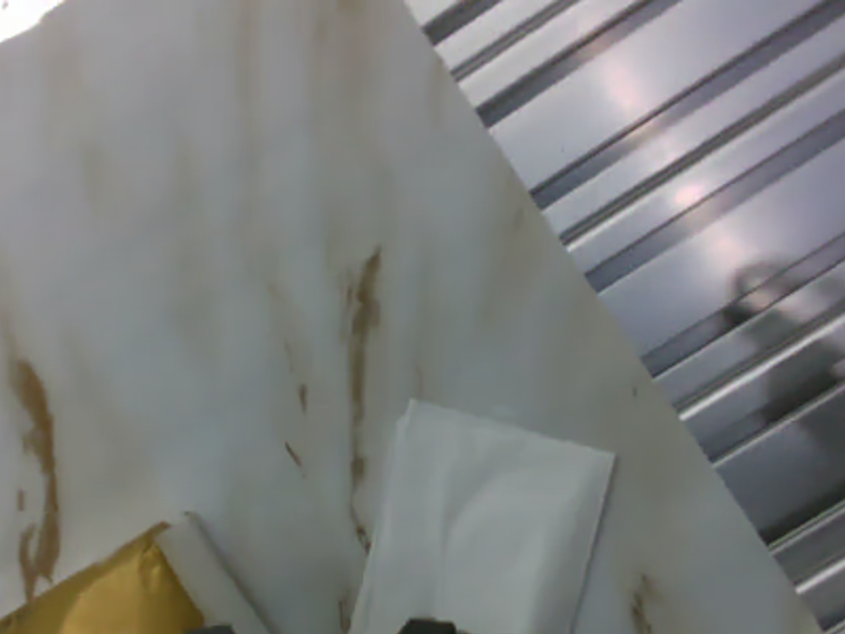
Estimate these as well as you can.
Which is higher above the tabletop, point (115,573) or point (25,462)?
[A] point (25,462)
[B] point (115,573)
B
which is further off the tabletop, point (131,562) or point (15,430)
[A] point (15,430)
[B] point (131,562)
B
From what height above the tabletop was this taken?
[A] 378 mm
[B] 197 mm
A
